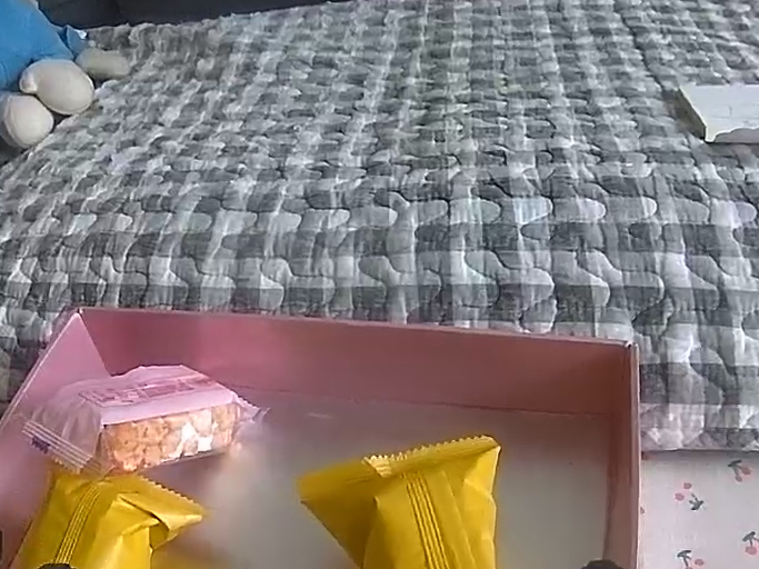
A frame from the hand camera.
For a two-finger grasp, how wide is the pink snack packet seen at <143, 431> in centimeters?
4.1 centimetres
